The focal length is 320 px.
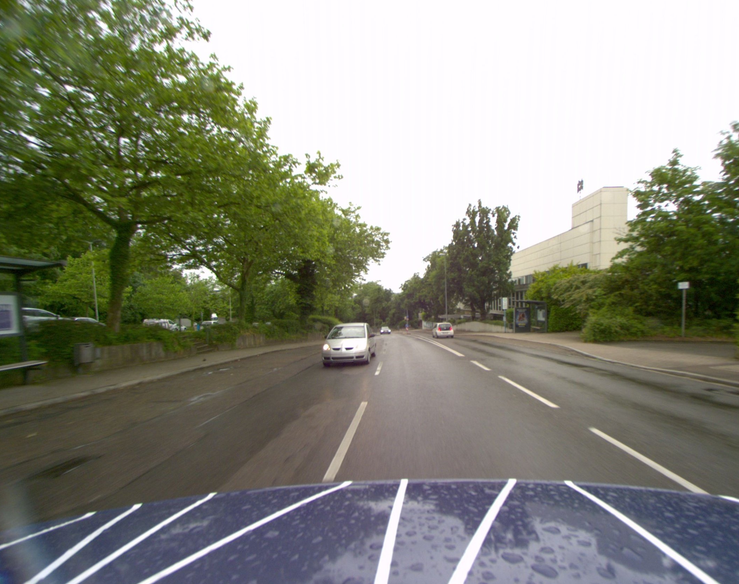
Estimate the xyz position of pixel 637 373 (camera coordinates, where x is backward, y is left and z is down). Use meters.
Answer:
(-8.00, -7.53, 2.27)

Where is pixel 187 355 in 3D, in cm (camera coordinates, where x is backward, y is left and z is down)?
(-1467, 775, 282)

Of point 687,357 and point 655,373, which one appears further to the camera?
point 687,357

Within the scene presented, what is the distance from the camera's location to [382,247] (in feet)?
87.2

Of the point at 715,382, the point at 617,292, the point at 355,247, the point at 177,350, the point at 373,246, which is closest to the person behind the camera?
the point at 715,382

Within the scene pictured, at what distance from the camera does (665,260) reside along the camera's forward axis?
48.9 feet

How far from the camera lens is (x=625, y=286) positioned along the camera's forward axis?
16.1 meters

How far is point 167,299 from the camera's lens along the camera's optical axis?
5821cm

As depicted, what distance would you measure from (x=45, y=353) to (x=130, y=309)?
70454 mm

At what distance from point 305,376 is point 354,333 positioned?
3.99m

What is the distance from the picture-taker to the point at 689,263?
547 inches

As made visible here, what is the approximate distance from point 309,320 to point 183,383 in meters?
22.1

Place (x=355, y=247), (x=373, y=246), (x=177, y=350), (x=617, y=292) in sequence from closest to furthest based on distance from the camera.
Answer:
(x=177, y=350) < (x=617, y=292) < (x=355, y=247) < (x=373, y=246)

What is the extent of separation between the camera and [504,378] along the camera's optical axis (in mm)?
8073

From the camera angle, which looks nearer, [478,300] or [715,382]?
[715,382]

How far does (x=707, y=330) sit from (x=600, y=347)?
5920 mm

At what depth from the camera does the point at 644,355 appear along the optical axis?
1069cm

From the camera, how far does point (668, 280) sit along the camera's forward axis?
1597cm

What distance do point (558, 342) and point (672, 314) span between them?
566 centimetres

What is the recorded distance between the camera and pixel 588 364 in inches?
390

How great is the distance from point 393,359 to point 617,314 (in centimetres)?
1251

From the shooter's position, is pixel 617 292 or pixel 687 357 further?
pixel 617 292

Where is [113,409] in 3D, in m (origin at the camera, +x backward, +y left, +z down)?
(-7.15, 5.27, 2.49)
